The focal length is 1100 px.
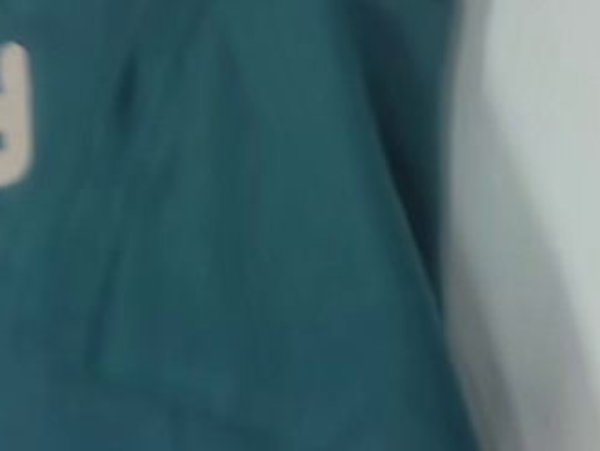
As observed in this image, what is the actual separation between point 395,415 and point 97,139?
132mm

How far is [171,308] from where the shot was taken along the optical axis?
31.6 cm

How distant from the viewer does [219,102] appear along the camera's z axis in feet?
1.04

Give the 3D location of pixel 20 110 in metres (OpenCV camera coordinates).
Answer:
(-0.092, -0.038, 0.358)

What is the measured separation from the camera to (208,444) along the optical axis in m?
0.30

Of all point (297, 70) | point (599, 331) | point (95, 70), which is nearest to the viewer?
point (599, 331)

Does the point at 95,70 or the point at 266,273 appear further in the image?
the point at 95,70

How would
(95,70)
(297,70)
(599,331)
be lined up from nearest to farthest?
(599,331), (297,70), (95,70)

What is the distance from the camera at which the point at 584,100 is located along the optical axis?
0.28 m

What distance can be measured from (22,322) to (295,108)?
0.376 ft

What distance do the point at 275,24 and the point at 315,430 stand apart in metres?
0.11

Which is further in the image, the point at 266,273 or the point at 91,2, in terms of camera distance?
the point at 91,2

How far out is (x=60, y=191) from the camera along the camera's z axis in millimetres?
344

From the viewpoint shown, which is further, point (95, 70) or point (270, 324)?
point (95, 70)

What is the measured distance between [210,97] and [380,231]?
0.237 feet

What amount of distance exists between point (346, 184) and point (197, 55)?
70 mm

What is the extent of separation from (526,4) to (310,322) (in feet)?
0.33

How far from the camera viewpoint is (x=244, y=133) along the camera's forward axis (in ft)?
1.02

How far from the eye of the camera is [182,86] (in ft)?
1.07

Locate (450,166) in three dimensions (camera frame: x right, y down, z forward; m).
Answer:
(0.039, -0.016, 0.292)

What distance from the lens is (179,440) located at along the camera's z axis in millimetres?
307

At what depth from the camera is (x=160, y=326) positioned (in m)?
0.32

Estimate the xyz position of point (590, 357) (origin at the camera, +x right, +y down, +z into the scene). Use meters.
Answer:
(0.068, 0.031, 0.268)
